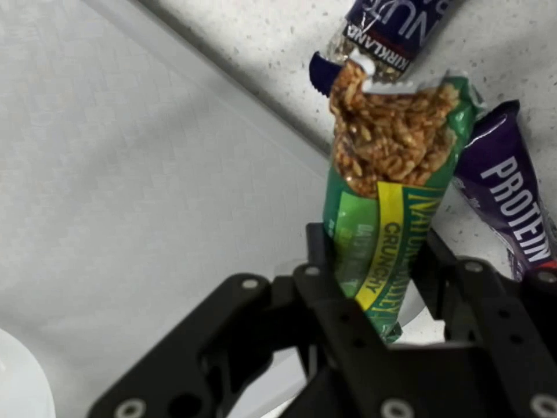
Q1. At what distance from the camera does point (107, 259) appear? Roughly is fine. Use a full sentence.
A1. Point (107, 259) has a depth from the camera of 278 mm.

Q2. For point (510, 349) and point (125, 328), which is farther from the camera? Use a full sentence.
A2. Seen from the camera, of point (510, 349) and point (125, 328) the further one is point (125, 328).

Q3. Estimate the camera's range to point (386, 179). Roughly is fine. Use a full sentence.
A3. The distance from the camera to point (386, 179) is 126 mm.

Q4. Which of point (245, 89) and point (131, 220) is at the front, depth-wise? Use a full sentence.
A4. Of point (245, 89) and point (131, 220), nearest the camera position is point (245, 89).

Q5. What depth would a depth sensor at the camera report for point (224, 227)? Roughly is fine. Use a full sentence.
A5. Point (224, 227) has a depth from the camera of 254 mm.

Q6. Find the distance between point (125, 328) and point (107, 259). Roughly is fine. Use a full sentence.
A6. The distance from point (125, 328) to point (107, 259) is 65 mm.

